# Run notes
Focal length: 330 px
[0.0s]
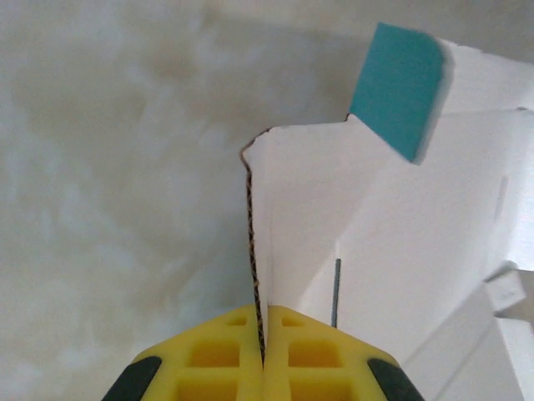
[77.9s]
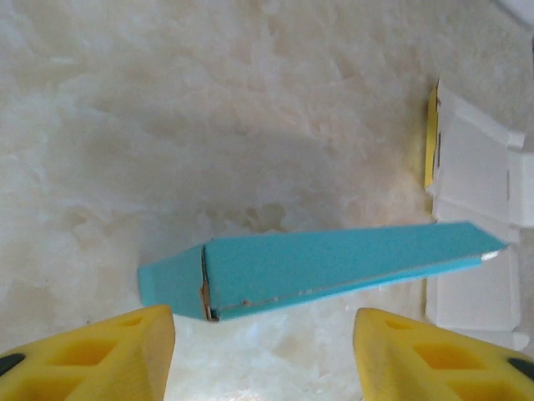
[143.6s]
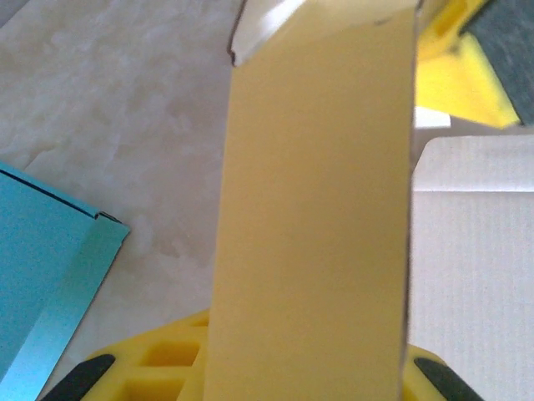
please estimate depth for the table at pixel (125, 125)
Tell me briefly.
239 mm, roughly.
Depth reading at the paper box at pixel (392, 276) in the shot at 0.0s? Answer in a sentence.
Its depth is about 212 mm.
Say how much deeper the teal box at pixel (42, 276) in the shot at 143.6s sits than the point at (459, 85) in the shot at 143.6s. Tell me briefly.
Something like 91 mm.
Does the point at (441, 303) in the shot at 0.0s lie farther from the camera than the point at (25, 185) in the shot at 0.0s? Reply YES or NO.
YES
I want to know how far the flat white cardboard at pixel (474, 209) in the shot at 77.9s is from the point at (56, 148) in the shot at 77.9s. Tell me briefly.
Close to 517 mm.
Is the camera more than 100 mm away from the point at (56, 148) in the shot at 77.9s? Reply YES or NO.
YES
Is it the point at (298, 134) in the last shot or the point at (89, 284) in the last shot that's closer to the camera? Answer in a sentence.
It looks like the point at (298, 134) in the last shot is nearer.
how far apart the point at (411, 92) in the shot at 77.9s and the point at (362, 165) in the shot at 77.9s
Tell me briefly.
Around 145 mm.
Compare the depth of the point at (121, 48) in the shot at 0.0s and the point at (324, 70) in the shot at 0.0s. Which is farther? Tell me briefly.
The point at (324, 70) in the shot at 0.0s, by depth.
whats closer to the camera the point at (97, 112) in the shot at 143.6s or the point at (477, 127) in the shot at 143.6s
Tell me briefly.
The point at (477, 127) in the shot at 143.6s, it seems.
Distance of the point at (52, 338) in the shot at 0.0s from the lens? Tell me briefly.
Estimated at 161 mm.
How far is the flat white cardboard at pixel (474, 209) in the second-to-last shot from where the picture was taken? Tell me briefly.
473 mm.
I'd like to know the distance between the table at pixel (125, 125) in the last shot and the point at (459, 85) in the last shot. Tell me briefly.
Close to 216 mm.
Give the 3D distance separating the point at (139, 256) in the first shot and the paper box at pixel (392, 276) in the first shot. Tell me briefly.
roughly 157 mm
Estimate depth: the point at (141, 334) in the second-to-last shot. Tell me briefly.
73 mm.
